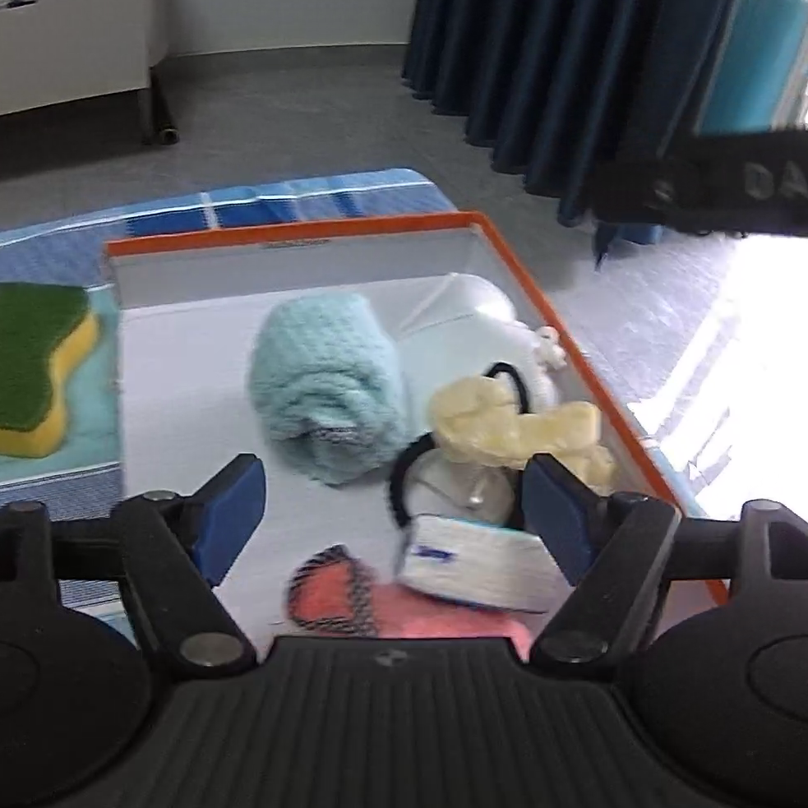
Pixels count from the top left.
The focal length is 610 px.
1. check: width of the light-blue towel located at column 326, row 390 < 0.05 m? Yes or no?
no
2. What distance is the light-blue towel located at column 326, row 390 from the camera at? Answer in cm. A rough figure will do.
24 cm
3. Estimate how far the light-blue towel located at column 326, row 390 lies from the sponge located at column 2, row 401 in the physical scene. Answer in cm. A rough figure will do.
16 cm
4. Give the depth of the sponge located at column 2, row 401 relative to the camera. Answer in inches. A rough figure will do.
10 in
